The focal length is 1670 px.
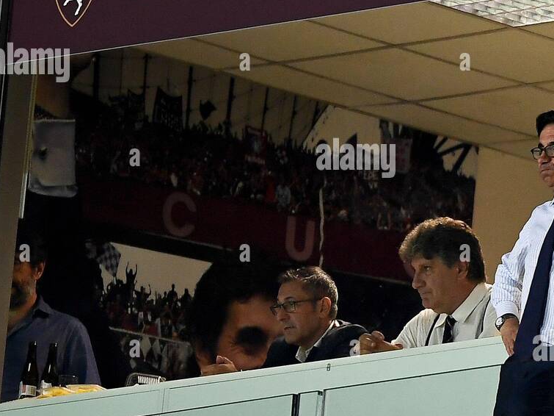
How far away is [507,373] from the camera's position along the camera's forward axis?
447 cm

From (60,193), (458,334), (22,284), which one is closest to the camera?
(458,334)

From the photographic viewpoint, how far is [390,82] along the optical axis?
8.58 meters

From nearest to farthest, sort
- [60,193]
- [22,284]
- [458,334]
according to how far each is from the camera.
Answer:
[458,334] → [22,284] → [60,193]

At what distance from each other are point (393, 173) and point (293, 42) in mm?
1670

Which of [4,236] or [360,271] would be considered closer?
[4,236]

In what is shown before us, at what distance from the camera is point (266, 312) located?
864cm

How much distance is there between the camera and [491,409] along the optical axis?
4.50 metres

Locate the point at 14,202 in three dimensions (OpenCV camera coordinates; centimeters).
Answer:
(-91, -2, 587)

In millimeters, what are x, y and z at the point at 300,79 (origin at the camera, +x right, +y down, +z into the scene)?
(121, -661, 8600)

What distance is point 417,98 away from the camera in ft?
28.8

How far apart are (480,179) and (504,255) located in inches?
177

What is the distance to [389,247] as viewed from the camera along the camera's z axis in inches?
363

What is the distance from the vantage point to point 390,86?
8.64m

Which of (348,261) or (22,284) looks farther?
(348,261)

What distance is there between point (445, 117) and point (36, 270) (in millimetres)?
3169

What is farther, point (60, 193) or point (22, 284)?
point (60, 193)

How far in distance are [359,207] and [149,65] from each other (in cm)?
144

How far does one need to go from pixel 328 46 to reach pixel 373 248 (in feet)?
5.42

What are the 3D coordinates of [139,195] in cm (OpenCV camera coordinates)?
(-71, -7, 872)

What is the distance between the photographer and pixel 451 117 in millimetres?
8970

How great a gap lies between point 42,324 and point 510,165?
349cm

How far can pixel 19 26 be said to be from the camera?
19.4 feet
